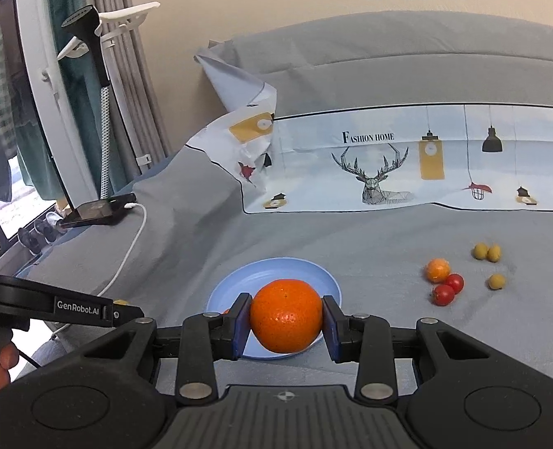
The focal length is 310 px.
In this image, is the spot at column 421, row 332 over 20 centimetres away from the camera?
no

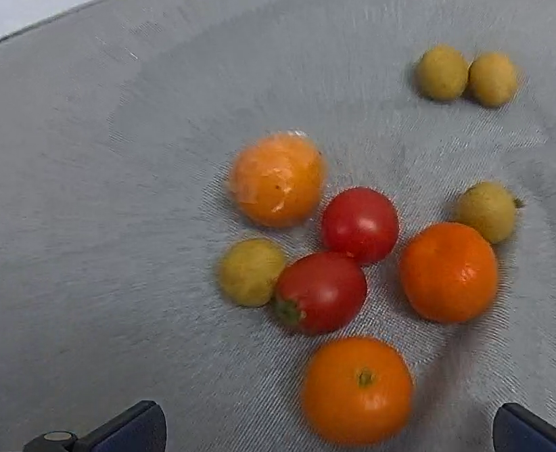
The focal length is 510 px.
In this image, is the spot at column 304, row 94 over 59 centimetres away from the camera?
no

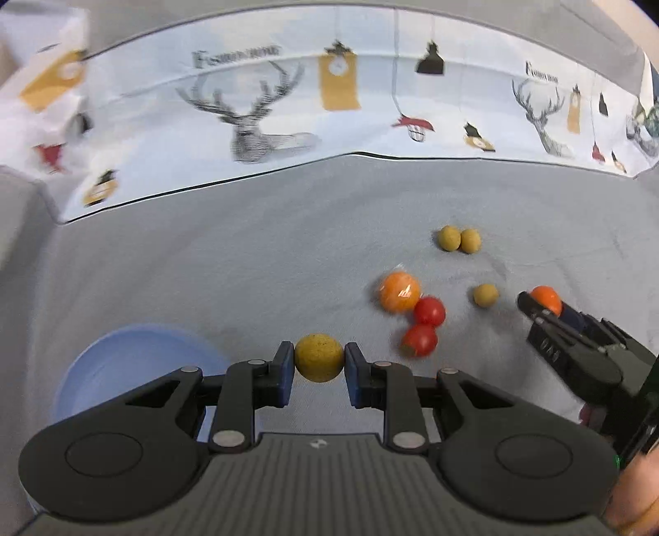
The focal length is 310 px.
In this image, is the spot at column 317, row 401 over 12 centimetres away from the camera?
yes

